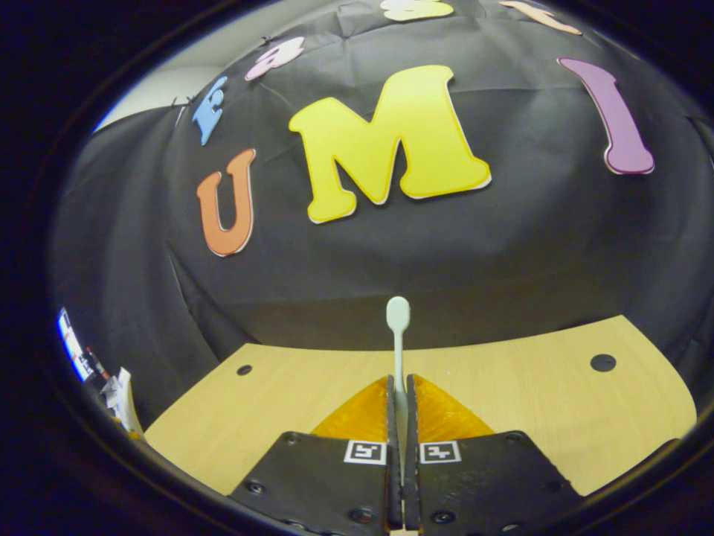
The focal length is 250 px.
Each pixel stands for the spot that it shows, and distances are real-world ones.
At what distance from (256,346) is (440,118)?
2.698ft

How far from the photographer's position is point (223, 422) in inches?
13.73

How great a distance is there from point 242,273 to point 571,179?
75.6 cm

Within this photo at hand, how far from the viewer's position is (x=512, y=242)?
335mm

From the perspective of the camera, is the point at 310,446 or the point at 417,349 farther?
the point at 417,349

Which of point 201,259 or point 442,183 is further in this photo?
point 201,259

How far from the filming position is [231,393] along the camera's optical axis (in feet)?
1.52

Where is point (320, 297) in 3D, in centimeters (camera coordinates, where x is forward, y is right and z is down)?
(52.0, -7.8, 6.9)

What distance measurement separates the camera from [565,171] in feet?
0.83

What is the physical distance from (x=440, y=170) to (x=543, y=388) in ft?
1.34

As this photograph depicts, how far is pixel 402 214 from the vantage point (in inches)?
15.74

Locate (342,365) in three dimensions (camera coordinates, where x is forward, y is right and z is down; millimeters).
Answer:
(486, -37, 233)

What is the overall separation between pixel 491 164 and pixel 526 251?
170 millimetres

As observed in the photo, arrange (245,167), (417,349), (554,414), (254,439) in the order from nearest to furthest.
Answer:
(554,414)
(254,439)
(417,349)
(245,167)

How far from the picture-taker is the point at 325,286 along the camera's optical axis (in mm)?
508

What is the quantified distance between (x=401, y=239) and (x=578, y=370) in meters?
0.39

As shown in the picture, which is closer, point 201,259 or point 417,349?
point 417,349

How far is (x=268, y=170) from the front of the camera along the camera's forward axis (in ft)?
1.68

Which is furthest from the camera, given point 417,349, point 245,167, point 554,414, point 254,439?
point 245,167

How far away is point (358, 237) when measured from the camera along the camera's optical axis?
44.6 cm

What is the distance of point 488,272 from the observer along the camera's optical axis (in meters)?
0.37

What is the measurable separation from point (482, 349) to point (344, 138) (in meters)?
0.52

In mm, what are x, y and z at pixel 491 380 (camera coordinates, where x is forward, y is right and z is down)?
(299, 204, 194)
